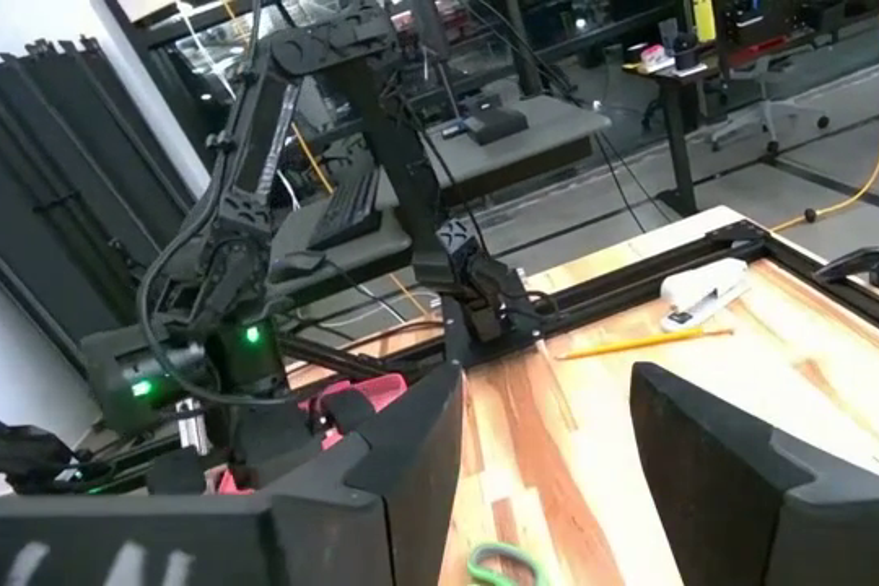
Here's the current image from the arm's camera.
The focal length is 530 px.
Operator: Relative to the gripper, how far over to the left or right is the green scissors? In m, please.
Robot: left: 0.021 m
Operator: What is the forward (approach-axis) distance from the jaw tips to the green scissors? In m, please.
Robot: 0.232 m
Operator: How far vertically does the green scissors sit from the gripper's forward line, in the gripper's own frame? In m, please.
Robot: down: 0.293 m
